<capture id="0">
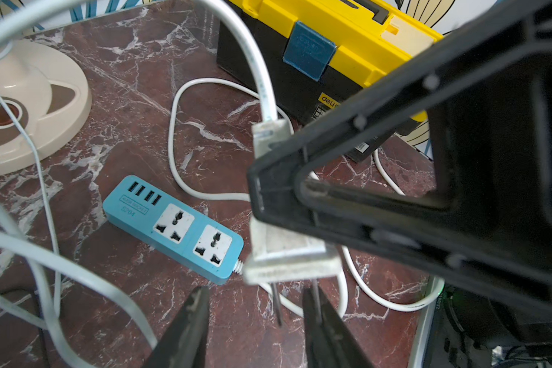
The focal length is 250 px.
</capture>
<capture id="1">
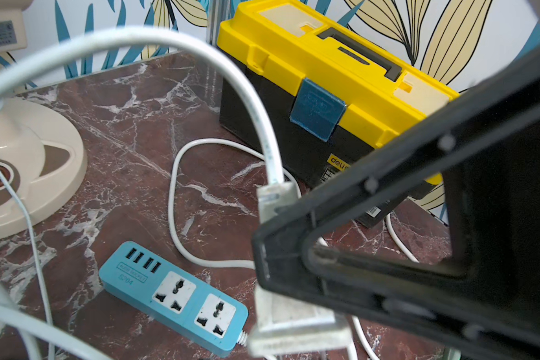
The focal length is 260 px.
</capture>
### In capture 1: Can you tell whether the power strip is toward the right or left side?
Left

